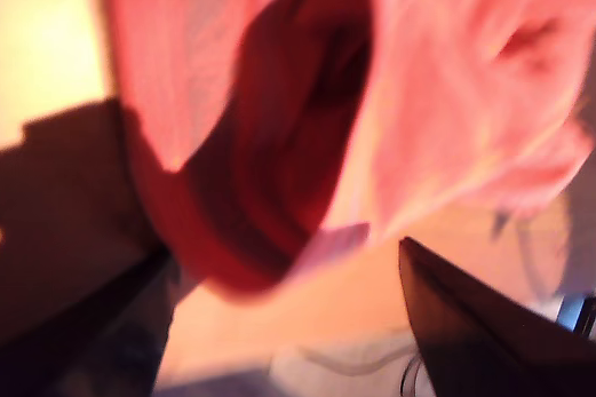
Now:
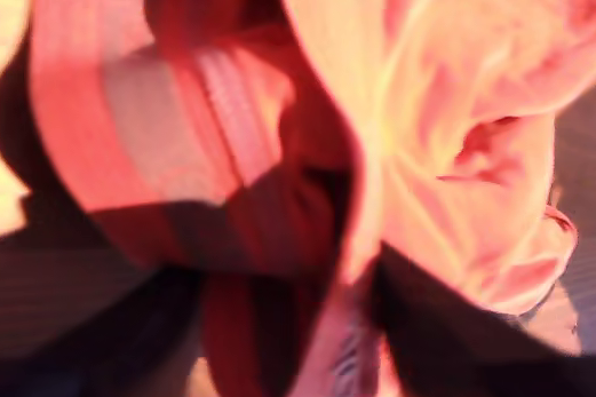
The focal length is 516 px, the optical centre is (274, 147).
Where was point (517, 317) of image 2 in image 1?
[515, 223]
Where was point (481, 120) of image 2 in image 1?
[531, 18]
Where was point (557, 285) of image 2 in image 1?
[553, 203]
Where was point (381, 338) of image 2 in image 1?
moved
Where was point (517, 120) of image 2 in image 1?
[558, 26]
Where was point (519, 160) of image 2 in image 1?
[555, 64]
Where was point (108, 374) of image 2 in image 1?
on the gripper
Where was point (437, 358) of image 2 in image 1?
on the gripper
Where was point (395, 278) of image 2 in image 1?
on the gripper
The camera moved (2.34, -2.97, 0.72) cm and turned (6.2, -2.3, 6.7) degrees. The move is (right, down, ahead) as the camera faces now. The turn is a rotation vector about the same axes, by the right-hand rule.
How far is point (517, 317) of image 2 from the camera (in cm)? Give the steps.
Same point in image 1: (515, 223)
Lens distortion: small
Without the rotation = (515, 223) rotated by (-6.2, 2.3, -6.7) degrees = (557, 252)
Disparity in y = 252 - 317 = -65 px
Pixels from centre = 252 - 147 = 105 px
Depth = (focal length * move down - pixels from centre * move ahead) / disparity = (516 * (-2.97) - 105 * 0.72) / (-65) = (-1532.52 - 75.6) / (-65) = -1608.12 / (-65) = 24.7 cm
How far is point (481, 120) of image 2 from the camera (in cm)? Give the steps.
Same point in image 1: (531, 18)
Lens distortion: small
Without the rotation = (531, 18) rotated by (-6.2, 2.3, -6.7) degrees = (537, 44)
Disparity in y = 44 - 120 = -76 px
Pixels from centre = 44 - 147 = -103 px
Depth = (focal length * move down - pixels from centre * move ahead) / disparity = (516 * (-2.97) - (-103) * 0.72) / (-76) = (-1532.52 - (-74.16)) / (-76) = -1458.36 / (-76) = 19.2 cm
